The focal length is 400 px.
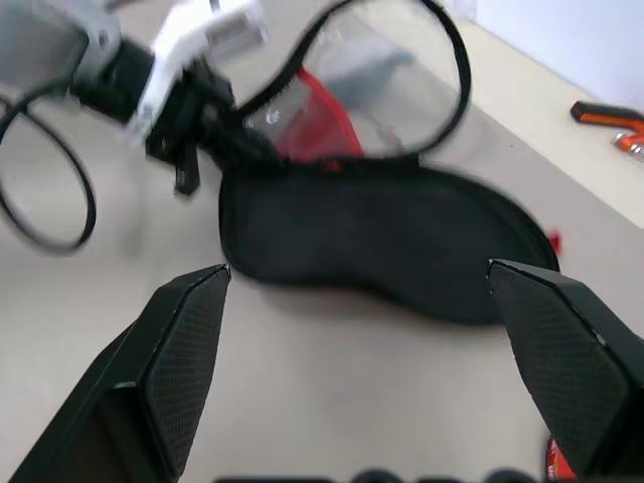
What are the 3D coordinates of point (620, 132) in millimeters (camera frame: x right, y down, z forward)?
(375, -134, 484)

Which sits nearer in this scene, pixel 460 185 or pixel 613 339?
pixel 613 339

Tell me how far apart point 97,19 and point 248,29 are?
82 mm

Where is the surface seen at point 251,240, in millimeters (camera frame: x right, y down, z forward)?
(-48, 0, 290)

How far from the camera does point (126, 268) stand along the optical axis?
273 mm

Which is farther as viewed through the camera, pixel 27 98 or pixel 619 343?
pixel 27 98

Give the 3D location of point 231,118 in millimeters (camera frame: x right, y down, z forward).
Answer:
(-60, -86, 279)

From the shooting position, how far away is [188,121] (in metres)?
0.256

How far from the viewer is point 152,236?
29.2 centimetres

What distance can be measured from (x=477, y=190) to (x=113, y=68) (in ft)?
0.951

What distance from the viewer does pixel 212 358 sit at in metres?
0.092

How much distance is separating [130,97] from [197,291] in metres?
0.197

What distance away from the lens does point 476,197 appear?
343 mm

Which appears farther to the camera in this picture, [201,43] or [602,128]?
[602,128]

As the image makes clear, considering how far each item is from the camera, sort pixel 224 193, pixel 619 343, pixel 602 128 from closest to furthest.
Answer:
pixel 619 343, pixel 224 193, pixel 602 128

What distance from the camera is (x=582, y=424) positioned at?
68 millimetres

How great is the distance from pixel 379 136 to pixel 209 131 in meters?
0.195

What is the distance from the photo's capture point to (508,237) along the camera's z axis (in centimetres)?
32.2

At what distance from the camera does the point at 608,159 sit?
0.470 m

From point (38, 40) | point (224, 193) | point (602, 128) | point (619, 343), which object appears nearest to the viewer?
point (619, 343)

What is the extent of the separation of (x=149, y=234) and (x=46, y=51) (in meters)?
0.130

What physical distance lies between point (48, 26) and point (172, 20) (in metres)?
0.063

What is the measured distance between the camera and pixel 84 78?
0.219 meters
